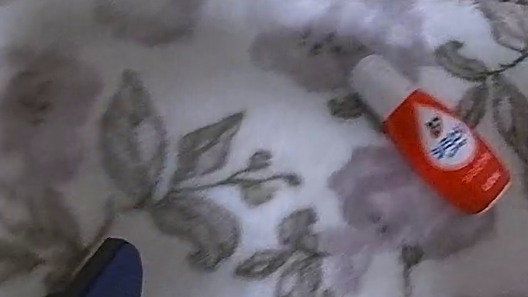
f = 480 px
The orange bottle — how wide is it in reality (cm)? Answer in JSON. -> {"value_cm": 2.6}
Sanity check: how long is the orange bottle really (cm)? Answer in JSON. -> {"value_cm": 7.4}
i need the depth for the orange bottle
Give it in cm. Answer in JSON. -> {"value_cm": 17.3}
